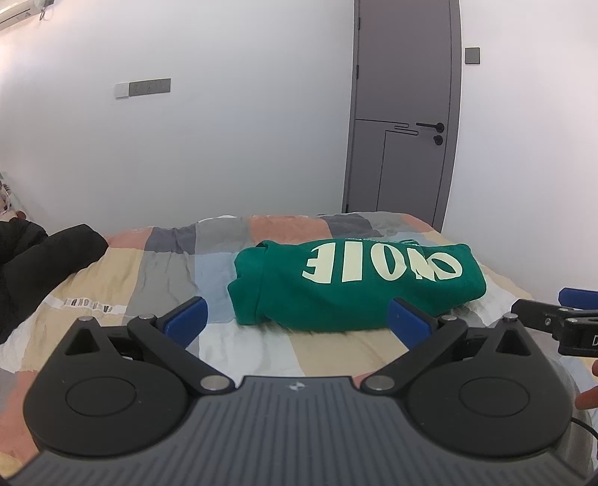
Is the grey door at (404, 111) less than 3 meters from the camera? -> Yep.
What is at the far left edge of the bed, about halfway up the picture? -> a black piece of fabric or clothing
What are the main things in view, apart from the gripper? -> bed, green cloth item, dark clothing, door, wall switches
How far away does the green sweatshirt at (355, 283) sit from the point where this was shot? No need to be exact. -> Roughly 0.48 meters.
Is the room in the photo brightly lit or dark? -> brightly lit
